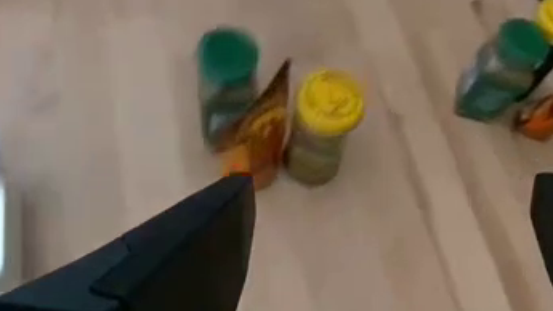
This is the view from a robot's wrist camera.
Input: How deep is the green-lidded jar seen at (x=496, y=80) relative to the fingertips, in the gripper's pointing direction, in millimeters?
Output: 334 millimeters along the approach axis.
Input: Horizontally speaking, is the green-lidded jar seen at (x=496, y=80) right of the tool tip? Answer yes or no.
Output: Yes
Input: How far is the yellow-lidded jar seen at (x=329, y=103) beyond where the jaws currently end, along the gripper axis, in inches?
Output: Roughly 9 inches.
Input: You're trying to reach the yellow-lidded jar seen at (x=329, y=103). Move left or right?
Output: Going by the photo, left.
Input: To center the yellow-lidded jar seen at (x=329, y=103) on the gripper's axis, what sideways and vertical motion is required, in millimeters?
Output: It's 24 millimeters left and 61 millimeters down.
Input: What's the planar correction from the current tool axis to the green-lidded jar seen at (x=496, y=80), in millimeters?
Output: The gripper should go 116 millimeters right and 73 millimeters down.
